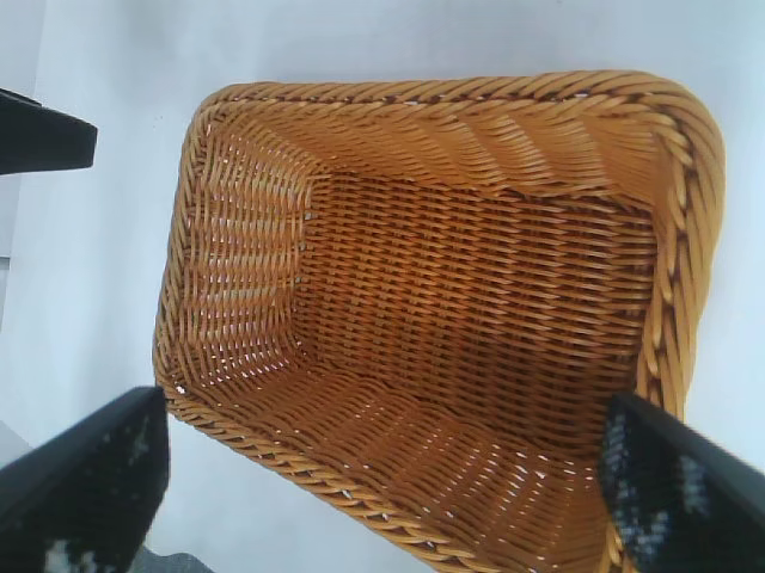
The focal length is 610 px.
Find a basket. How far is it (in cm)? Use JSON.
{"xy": [423, 273], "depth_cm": 34.2}
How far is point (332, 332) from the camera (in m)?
0.380
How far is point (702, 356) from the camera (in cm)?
26.1
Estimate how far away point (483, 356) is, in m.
0.318
